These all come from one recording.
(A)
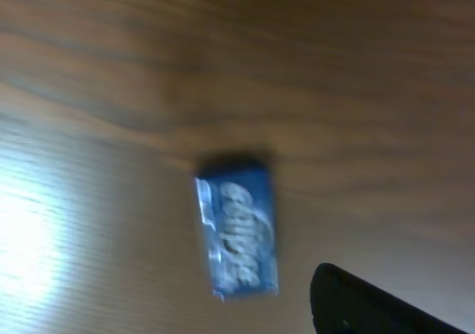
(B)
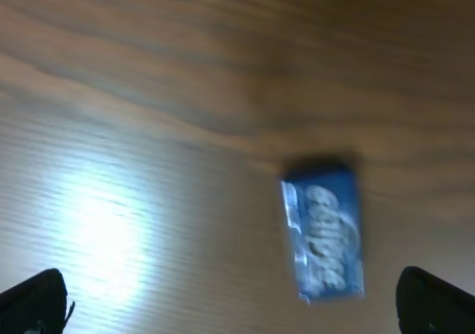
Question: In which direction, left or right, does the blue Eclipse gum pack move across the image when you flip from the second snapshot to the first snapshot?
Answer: left

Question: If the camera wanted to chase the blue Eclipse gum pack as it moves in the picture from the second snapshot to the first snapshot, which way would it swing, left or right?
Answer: left

